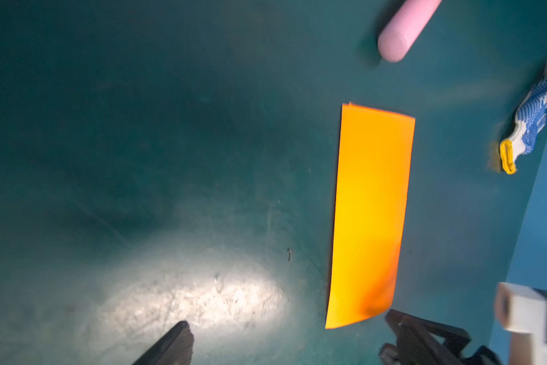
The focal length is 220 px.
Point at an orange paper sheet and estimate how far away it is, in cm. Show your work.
Pixel: (376, 134)
Edges: (362, 320), (378, 110)
Size in the image = √((378 - 362)² + (320 - 110)²) = 211 px
Physical size ≈ 21.0 cm
Depth = focal length · physical size / size in the image = 220 · 21.0 / 211 = 21.9 cm
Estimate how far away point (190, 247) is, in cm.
14.0
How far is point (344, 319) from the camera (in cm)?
23.6
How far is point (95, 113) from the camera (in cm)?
10.6
